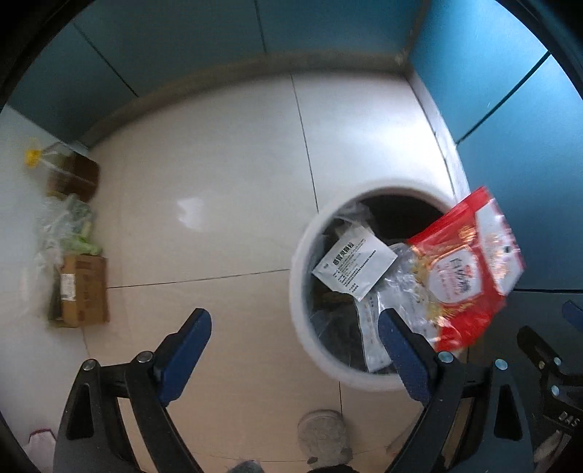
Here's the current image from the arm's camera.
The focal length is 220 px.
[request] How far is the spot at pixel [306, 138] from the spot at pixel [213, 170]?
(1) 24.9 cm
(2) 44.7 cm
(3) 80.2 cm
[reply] 1
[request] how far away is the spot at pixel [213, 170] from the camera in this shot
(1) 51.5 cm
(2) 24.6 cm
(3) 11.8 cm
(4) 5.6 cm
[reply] 1
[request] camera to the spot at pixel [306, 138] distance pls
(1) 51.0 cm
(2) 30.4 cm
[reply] 1
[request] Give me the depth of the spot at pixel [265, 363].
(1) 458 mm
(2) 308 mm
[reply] 1
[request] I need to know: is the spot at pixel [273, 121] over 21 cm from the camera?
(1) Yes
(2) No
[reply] 1
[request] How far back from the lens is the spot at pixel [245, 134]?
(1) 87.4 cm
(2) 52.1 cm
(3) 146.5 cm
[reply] 2
